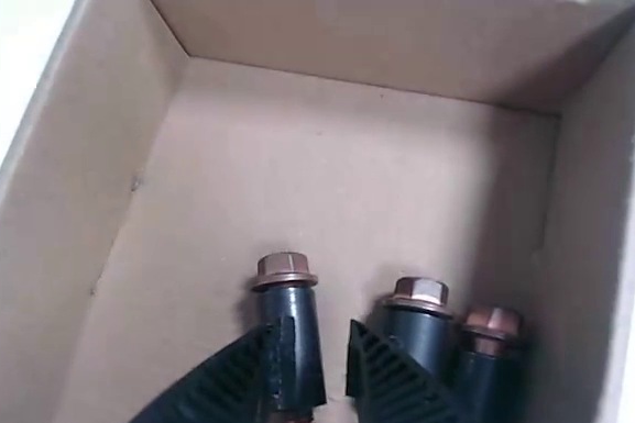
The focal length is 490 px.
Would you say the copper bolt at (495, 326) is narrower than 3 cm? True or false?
true
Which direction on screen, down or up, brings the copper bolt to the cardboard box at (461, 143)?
up
